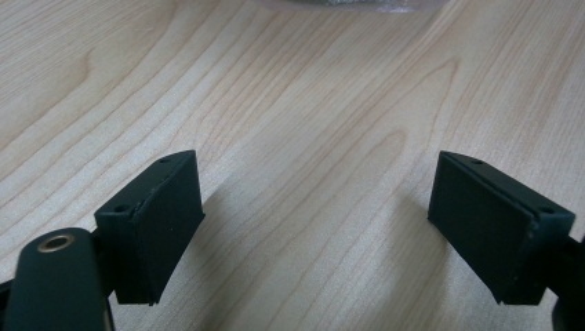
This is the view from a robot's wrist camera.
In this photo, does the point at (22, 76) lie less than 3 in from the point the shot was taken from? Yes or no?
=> No.
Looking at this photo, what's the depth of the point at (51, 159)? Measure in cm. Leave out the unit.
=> 11
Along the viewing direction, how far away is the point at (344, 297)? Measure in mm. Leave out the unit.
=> 91
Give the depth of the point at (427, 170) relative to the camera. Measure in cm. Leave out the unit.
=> 11
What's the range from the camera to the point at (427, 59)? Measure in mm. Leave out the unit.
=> 134
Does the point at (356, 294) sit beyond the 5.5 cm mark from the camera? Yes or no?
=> Yes.
